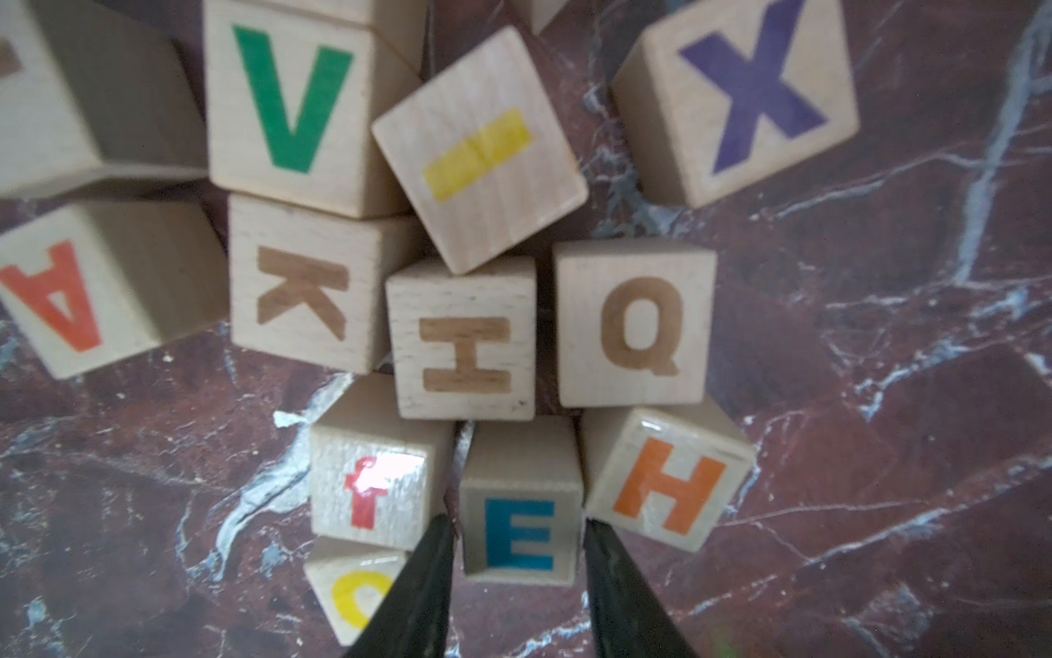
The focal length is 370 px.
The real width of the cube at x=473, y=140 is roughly 29 millimeters.
